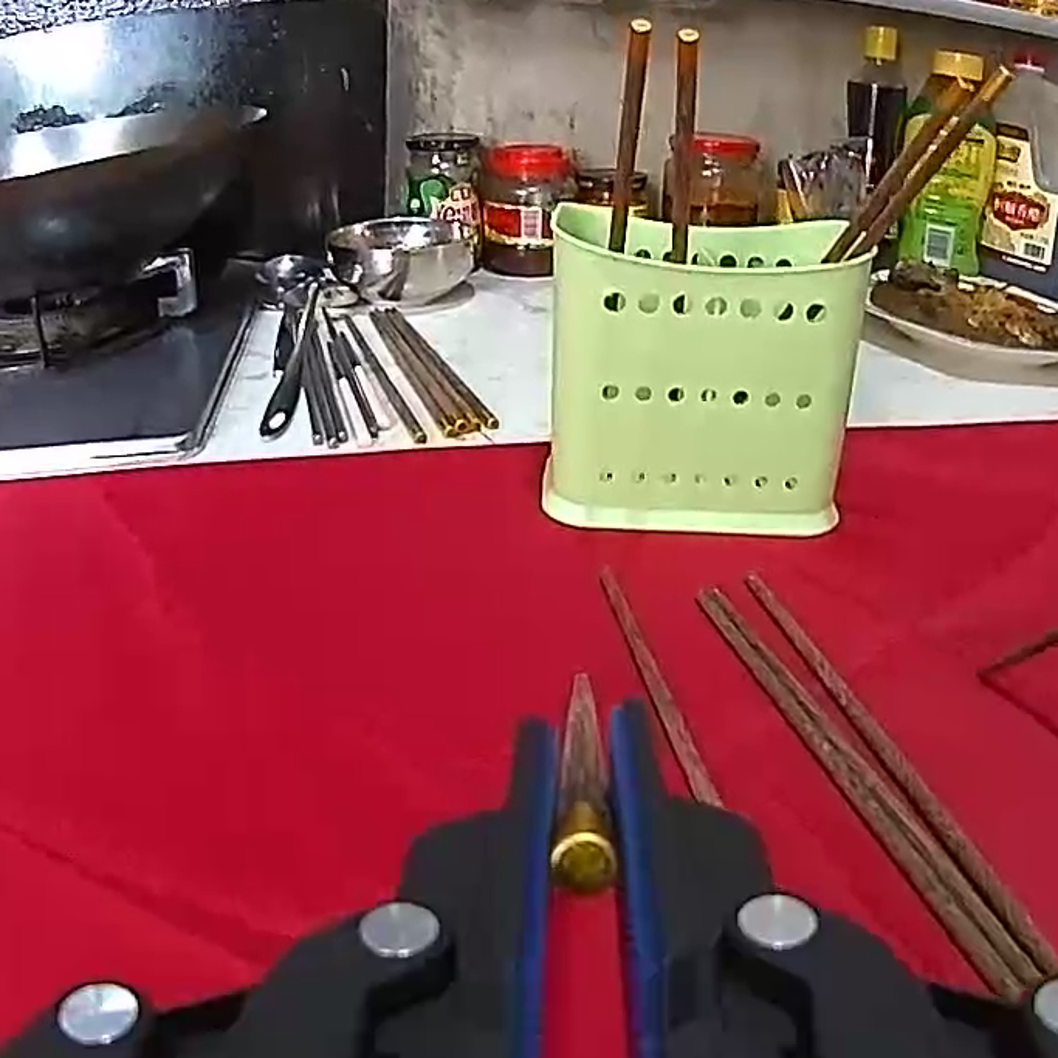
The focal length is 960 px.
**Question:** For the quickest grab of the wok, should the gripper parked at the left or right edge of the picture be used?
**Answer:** left

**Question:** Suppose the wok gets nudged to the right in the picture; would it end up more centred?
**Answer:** yes

